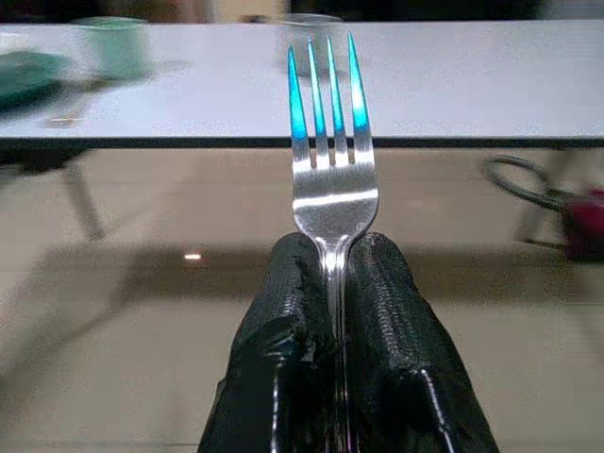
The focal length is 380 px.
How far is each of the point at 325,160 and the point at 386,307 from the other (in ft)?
0.199

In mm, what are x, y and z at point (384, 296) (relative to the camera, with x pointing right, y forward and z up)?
(15, 68, -13)

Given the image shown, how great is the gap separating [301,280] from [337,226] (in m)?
0.033

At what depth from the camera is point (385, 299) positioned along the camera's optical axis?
68 millimetres

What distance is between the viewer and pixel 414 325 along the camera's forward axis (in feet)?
0.205

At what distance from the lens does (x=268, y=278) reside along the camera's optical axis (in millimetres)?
74

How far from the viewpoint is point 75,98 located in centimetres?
54.5

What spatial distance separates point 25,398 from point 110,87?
2.553 feet

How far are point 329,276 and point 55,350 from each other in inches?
45.63

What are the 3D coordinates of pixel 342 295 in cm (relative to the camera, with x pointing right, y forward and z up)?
(0.9, 8.7, -1.7)

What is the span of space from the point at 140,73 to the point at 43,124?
18.7cm

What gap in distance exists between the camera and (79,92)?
56.7 centimetres

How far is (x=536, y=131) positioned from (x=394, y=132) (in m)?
0.163

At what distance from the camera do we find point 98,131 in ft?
1.494

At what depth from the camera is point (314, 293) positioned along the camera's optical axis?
7.1cm

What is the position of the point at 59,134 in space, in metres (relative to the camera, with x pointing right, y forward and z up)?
(-0.282, 0.448, 0.101)

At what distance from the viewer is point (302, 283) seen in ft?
0.235

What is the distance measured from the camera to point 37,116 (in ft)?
1.612
